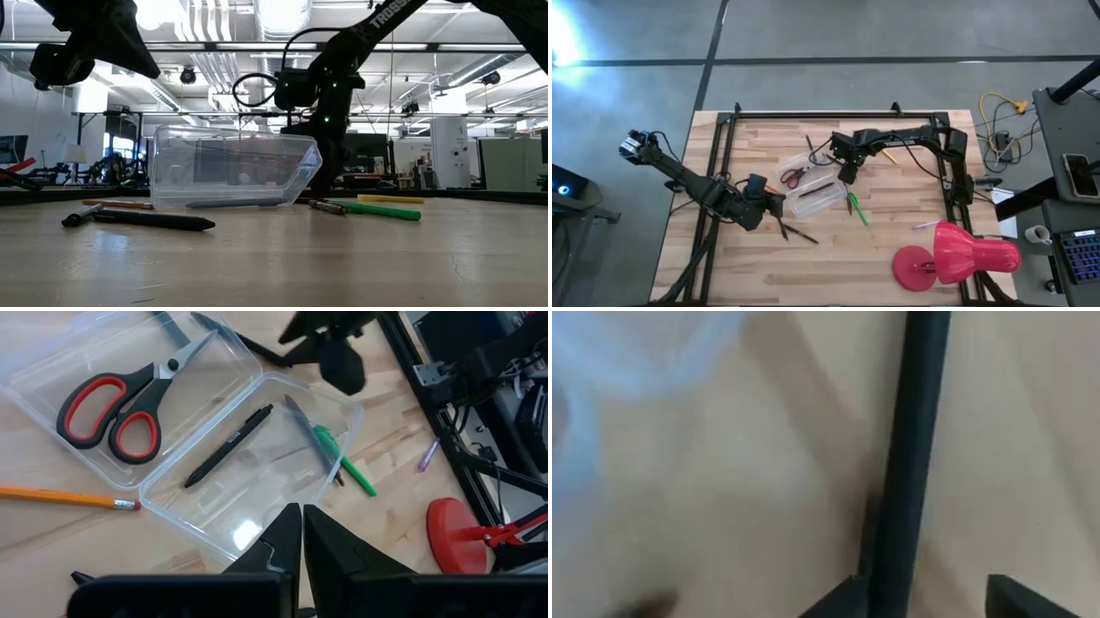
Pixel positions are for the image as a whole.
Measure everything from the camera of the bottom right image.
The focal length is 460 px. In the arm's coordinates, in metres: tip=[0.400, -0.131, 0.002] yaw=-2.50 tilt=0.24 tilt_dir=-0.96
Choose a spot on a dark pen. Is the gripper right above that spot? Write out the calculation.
Dark pen: pixel (908, 440)
Going straight down, the gripper lands at: (932, 586)
Offset right in the image ~ -0.006 m
Offset up in the image ~ 0.040 m
Image right, in the arm's axes = (cos(yaw), sin(yaw)) = (cos(-2.50), sin(-2.50)) = (-0.801, -0.598)
Image up, in the arm's axes = (-sin(yaw), cos(yaw)) = (0.598, -0.801)
Move = offset right * image right + offset up * image up = -0.006 * (-0.801, -0.598) + 0.040 * (0.598, -0.801) = (0.029, -0.028) m
Target = tip + move = (0.400, -0.131) + (0.029, -0.028) = (0.429, -0.159) m
Distance to move = sqrt(0.029**2 + (-0.028)**2) = 0.040 m
Lined up (within 0.02 m)? 0.040 >= 0.02, so no
